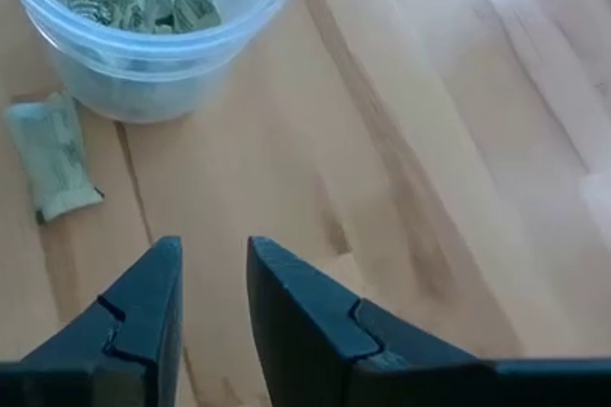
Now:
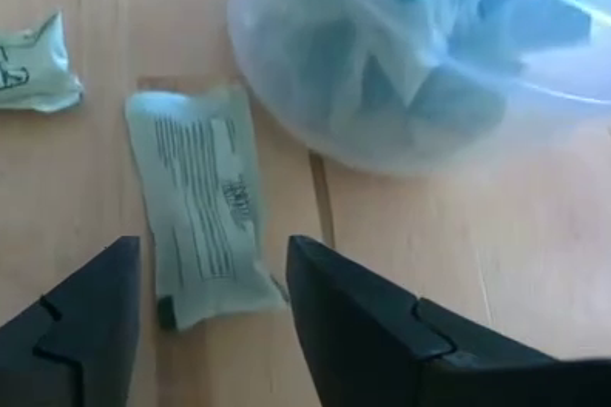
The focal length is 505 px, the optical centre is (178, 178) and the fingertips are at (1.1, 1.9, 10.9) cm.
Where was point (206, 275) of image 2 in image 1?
[56, 191]
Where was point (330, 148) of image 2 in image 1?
[124, 116]
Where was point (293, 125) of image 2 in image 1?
[100, 109]
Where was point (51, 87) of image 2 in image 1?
out of view
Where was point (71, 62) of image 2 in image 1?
out of view
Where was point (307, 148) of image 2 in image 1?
[112, 119]
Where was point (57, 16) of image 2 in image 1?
out of view
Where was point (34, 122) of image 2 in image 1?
out of view
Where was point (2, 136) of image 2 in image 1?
out of view
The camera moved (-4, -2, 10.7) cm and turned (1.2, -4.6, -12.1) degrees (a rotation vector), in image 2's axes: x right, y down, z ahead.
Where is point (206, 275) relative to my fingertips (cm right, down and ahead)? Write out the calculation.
In image 1: (56, 191)
Lens distortion: small
With the camera's turn undone = (56, 191) rotated by (-1.2, 4.6, 12.1) degrees = (97, 180)
Parallax in x = 97 - 206 = -109 px
Pixels from centre = 97 - 178 = -81 px
Depth = (focal length * move right - pixels from centre * move ahead) / parallax = (505 * (-4) - (-81) * 10.7) / (-109) = (-2020 - (-866.7)) / (-109) = -1153.3 / (-109) = 10.6 cm
Right of the camera = (x - centre x) * depth / focal length = (206 - 178) * 10.6 / 505 = 0.6 cm
Down from the camera = (y - centre y) * depth / focal length = (275 - 178) * 10.6 / 505 = 2.0 cm
From the fingertips = (right, down, depth) - fingertips = (0.6, 2.0, 10.6) - (1.1, 1.9, 10.9) = (-0.5, 0.1, -0.3) cm
Would the fingertips close on that exact spot? yes
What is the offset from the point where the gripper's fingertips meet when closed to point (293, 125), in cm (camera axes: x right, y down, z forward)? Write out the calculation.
In image 1: (100, 109)
Lens distortion: small
With the camera's turn undone = (100, 109) rotated by (-1.2, 4.6, 12.1) degrees = (156, 110)
Parallax in x = 156 - 293 = -137 px
Pixels from centre = 156 - 178 = -22 px
Depth = (focal length * move right - pixels from centre * move ahead) / parallax = (505 * (-4) - (-22) * 10.7) / (-137) = (-2020 - (-235.4)) / (-137) = -1784.6 / (-137) = 13.0 cm
Right of the camera = (x - centre x) * depth / focal length = (293 - 178) * 13.0 / 505 = 3.0 cm
Down from the camera = (y - centre y) * depth / focal length = (125 - 178) * 13.0 / 505 = -1.4 cm
From the fingertips = (right, down, depth) - fingertips = (3.0, -1.4, 13.0) - (1.1, 1.9, 10.9) = (1.9, -3.3, 2.1) cm
Would the fingertips close on that exact spot? no
